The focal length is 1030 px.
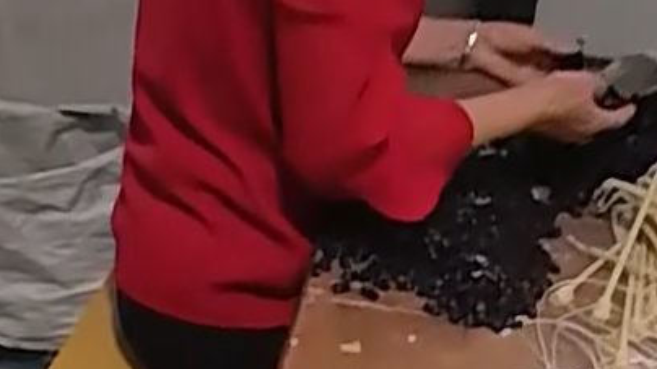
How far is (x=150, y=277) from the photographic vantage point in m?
0.98

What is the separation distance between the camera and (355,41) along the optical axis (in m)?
0.80

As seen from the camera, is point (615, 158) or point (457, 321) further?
point (615, 158)

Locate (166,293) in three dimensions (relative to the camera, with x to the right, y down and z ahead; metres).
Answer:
(-0.152, 0.102, 0.958)

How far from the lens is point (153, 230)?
96.2 cm

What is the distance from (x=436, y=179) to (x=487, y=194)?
9.2 cm

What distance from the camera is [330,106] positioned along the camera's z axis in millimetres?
865

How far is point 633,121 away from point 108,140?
2.617ft

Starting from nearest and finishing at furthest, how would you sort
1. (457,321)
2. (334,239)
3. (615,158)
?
(457,321), (334,239), (615,158)

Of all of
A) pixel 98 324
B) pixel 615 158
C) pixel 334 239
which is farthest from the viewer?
pixel 98 324

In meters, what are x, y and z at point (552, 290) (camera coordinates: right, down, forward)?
(0.186, 0.088, 0.866)

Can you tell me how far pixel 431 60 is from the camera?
1120mm

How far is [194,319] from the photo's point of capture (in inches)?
36.92

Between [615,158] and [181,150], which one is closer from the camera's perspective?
[181,150]

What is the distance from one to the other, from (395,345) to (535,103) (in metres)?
0.30

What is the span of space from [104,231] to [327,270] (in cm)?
53.5

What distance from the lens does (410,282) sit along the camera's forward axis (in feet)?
2.80

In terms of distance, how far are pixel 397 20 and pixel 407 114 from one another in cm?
7.9

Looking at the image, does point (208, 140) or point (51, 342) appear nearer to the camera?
point (208, 140)

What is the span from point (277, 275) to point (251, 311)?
45 mm

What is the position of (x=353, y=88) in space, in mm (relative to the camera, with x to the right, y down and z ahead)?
(20, -78, 848)

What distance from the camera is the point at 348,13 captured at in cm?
77.7

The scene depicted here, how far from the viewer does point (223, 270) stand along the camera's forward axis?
0.93m
